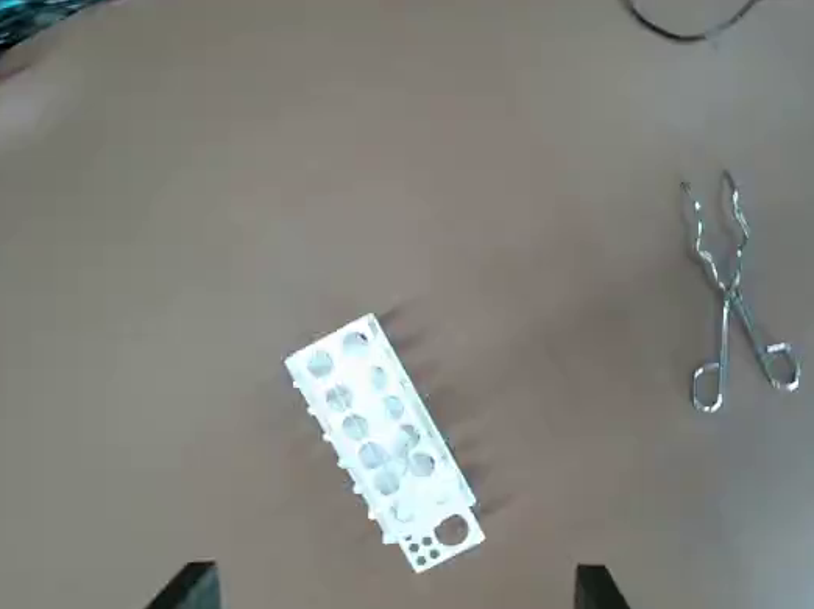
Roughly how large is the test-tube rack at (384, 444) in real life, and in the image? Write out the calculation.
Real span ≈ 21.9 cm
Edges: (327, 335), (450, 556)
Span in the image = √((450 - 327)² + (556 - 335)²) = 253 px
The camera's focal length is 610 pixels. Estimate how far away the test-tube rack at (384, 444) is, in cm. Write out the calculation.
Depth = focal length × real span / span in the image = 610 × 21.9 / 253 = 52.8 cm
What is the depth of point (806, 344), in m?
0.608
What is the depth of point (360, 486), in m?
0.529
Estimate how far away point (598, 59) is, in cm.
56.2
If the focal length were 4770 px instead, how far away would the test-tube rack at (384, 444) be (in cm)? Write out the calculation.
Depth = focal length × real span / span in the image = 4770 × 21.9 / 253 = 412.9 cm
